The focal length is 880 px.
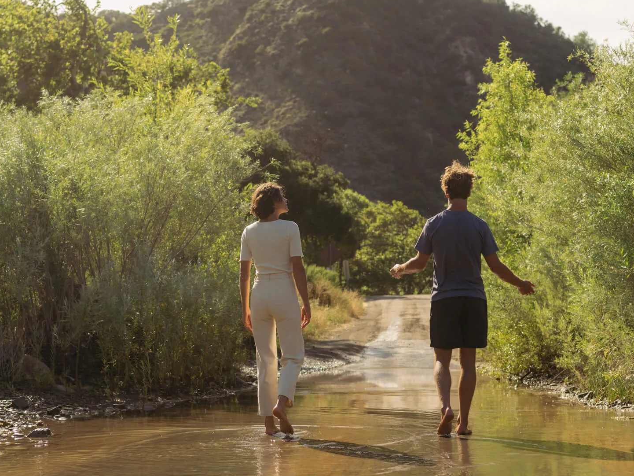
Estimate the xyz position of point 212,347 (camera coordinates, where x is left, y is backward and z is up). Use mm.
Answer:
(1375, -11490, -1437)

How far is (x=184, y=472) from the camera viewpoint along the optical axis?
224 inches

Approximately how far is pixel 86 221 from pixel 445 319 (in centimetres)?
549

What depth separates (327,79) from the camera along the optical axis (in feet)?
263

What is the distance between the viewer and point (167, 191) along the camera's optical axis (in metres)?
12.2

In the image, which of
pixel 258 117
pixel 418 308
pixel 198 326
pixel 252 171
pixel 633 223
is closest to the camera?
pixel 633 223

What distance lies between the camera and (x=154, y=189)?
12068mm

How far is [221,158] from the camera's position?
14.1 meters

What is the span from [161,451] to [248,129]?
2271 centimetres

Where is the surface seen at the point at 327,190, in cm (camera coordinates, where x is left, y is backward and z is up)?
(-45, -3808, 202)

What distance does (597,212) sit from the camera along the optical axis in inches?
378

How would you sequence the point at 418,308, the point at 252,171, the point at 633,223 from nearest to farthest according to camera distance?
1. the point at 633,223
2. the point at 252,171
3. the point at 418,308

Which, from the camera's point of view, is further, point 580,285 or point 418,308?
point 418,308

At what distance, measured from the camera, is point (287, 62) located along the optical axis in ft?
263

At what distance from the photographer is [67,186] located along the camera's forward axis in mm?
10929

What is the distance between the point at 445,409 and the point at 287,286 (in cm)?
165

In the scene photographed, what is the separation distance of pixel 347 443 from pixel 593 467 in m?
1.97

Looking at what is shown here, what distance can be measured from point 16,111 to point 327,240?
88.8 feet

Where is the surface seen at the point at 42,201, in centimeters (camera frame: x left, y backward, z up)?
(331, -1052, 44)

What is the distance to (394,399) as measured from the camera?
11086 millimetres

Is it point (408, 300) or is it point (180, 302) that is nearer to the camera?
point (180, 302)

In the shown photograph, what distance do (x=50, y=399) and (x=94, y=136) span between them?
15.5ft

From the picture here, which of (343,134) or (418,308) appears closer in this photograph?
(418,308)
